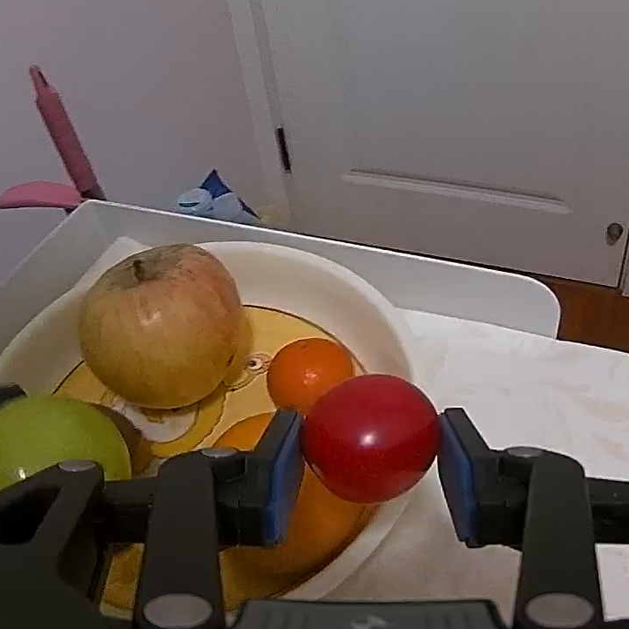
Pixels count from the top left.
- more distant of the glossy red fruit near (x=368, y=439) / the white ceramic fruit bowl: The white ceramic fruit bowl
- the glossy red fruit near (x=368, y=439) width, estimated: 2.8 cm
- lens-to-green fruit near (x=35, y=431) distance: 16.6 cm
